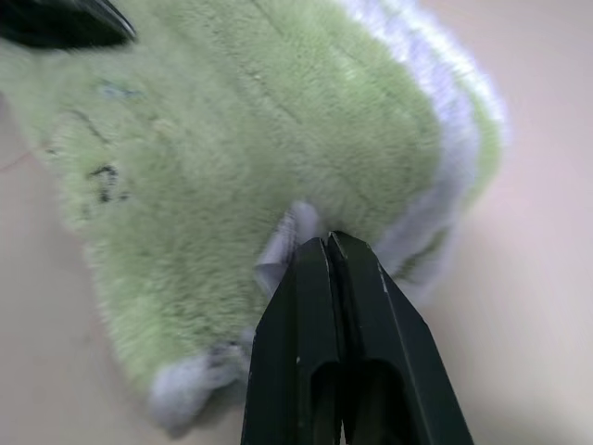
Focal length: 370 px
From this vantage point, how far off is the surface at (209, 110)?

10 centimeters.

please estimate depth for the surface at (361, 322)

6 centimeters.

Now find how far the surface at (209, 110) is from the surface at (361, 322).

7 centimeters.

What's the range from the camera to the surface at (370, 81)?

10 centimeters.

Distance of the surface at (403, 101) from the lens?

10 centimeters.

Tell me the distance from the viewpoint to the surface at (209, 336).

8 centimeters.

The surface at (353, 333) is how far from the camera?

6 centimeters.

